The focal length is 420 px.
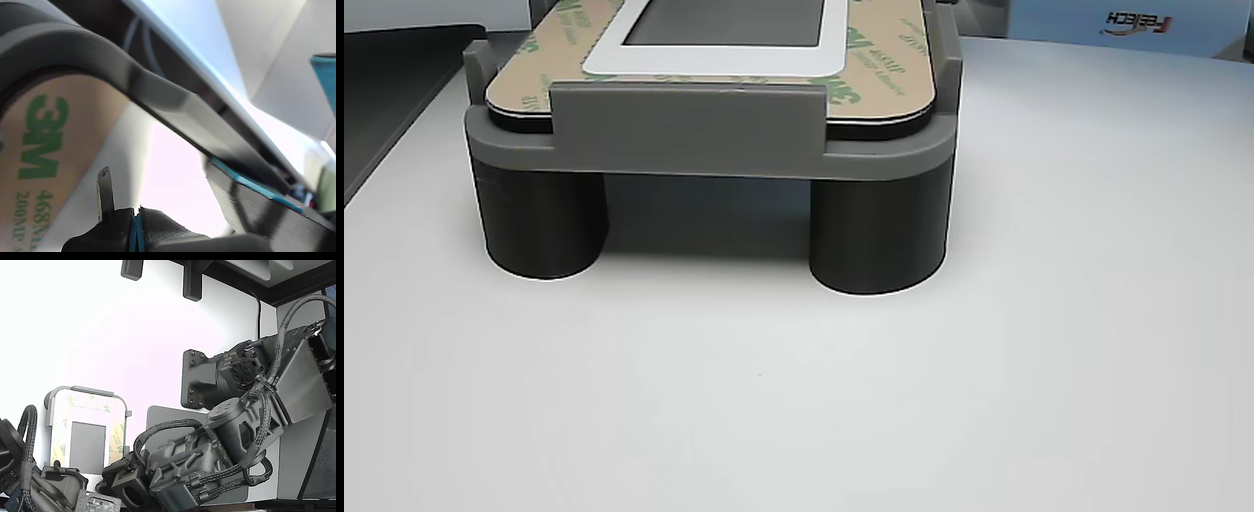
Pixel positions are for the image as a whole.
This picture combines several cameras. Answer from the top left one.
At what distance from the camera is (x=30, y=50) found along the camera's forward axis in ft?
0.313

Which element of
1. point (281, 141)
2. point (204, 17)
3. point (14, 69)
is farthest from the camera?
point (281, 141)

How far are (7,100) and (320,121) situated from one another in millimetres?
250

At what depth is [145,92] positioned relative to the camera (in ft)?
0.387

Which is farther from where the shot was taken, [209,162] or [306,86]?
[306,86]

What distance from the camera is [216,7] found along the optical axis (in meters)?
0.260

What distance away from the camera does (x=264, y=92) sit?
1.061 feet

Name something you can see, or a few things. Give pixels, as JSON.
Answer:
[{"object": "film", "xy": [41, 169]}]

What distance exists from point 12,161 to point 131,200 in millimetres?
49

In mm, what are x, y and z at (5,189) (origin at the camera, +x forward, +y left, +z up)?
(98, 42, -16)

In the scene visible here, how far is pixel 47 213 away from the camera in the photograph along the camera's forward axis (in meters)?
0.111

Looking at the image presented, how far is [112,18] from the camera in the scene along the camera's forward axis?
0.221m

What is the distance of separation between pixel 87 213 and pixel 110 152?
0.021 meters

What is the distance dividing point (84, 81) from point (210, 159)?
65 millimetres

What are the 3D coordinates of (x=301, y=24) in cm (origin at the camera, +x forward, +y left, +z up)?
(31.8, -11.1, 8.6)

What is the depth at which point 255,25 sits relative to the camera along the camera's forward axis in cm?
29.1

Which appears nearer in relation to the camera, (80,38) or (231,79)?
(80,38)

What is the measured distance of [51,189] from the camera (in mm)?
109
